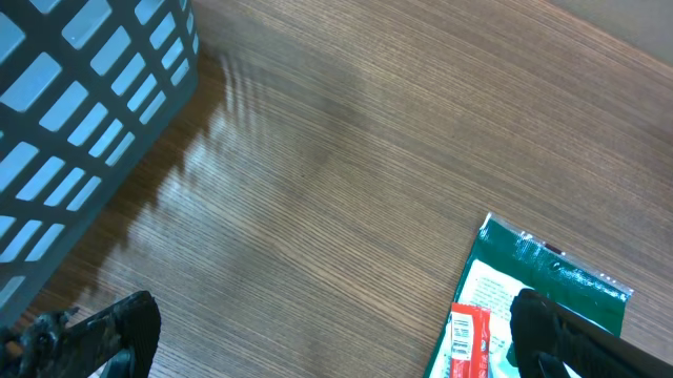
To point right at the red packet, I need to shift 4 in to the right and 6 in down.
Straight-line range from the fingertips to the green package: 10 in.
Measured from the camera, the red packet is 11 in away.
